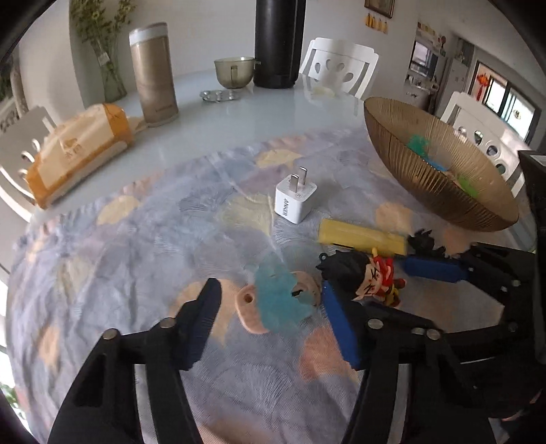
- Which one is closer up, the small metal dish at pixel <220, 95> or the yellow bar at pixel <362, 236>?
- Looks like the yellow bar.
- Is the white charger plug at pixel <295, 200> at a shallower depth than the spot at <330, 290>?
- No
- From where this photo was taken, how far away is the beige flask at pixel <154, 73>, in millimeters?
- Maybe 235 mm.
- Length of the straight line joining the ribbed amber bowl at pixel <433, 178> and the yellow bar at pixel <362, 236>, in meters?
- It comes to 0.084 m.
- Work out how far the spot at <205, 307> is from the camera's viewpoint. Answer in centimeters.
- The depth is 8.9 cm.
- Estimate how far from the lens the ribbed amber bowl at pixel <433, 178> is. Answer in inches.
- I'd say 5.3 in.
